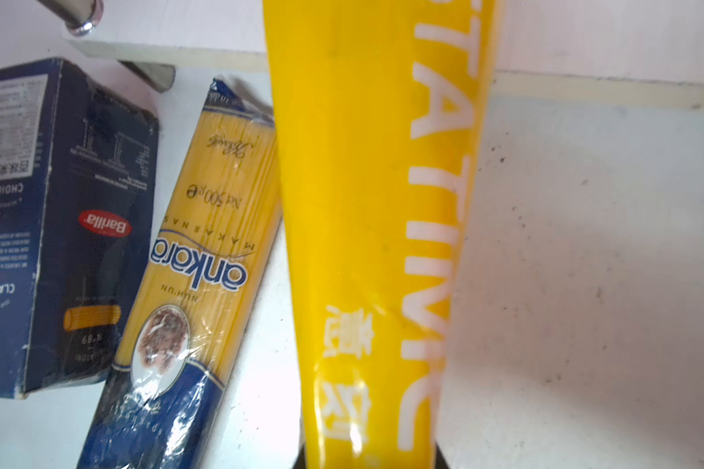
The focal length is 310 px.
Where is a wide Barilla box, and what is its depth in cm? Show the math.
Position in the image: (52, 146)
Edge pixels: (52, 59), (52, 385)
Size in pixels = 385 - 59 = 326 px
Physical size ≈ 19.5 cm
Depth = focal length * physical size / size in pixels = 310 * 19.5 / 326 = 18.5 cm
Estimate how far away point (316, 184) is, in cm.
7.0
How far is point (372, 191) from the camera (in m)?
0.068
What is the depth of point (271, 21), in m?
0.071
